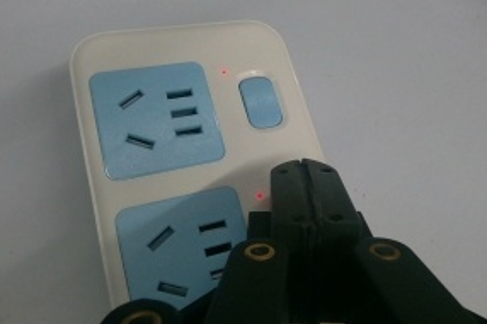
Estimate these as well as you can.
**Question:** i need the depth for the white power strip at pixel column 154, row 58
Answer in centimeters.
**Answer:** 11.5 cm

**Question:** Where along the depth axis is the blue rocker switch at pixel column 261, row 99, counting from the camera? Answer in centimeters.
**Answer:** 12.0 cm

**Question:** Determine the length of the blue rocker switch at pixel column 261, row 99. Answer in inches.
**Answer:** 0.7 in

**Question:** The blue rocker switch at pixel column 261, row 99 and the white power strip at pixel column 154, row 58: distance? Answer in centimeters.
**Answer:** 3.6 cm

